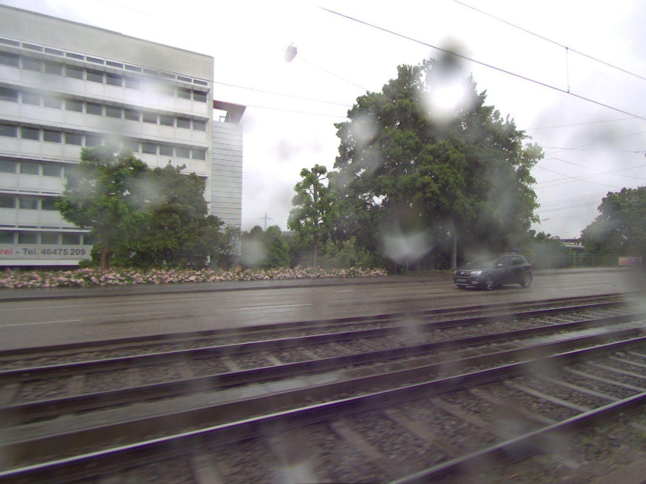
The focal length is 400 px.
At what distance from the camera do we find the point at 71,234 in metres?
43.7

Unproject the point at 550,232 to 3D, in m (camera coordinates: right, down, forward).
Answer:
(22.76, -0.94, 38.59)

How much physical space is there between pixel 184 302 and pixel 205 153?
40.8m

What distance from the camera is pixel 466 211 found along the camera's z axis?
86.5 feet

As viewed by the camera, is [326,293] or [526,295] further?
[326,293]

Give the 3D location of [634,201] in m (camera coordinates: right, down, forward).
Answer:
(44.14, -5.52, 53.88)

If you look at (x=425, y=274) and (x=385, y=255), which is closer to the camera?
(x=425, y=274)

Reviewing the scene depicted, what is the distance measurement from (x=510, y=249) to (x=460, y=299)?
797 inches

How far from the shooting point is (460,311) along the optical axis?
10486mm

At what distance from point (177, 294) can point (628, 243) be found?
60.6m

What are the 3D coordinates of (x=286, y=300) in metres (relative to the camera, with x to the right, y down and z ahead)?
(-1.14, 1.75, 12.54)

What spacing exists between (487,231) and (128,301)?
2725cm

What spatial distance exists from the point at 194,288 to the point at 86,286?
5.26 m

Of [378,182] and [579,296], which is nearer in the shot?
[579,296]

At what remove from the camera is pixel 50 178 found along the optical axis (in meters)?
42.9

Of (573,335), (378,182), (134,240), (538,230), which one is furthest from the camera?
(538,230)

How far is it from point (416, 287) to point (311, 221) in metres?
8.90

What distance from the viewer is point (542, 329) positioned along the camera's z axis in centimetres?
825

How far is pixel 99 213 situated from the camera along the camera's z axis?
18613 mm

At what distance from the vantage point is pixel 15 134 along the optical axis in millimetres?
41675

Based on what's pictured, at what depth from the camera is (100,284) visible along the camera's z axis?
1853 centimetres

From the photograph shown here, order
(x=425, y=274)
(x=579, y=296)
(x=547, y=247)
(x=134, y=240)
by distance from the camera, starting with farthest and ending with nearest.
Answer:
(x=547, y=247) → (x=134, y=240) → (x=425, y=274) → (x=579, y=296)

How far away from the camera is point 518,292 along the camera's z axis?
14.5 m
